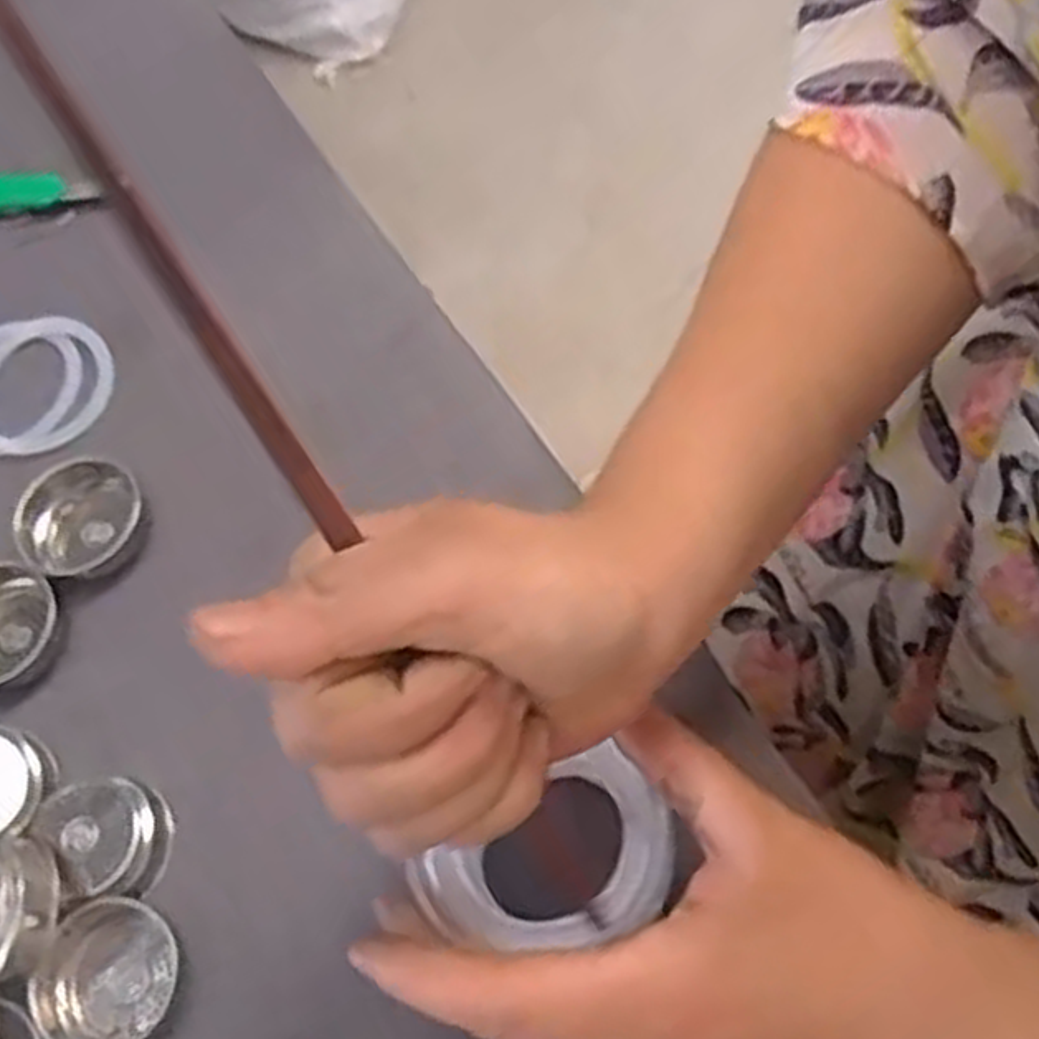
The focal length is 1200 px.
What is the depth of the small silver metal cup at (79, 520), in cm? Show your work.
Edges: (12, 520), (146, 520)
True size ≈ 4.7 cm
Size in the image = 146 − 12 = 134 px
Depth = focal length × true size ÷ size in the image = 1200 × 4.7 ÷ 134 = 42.1 cm
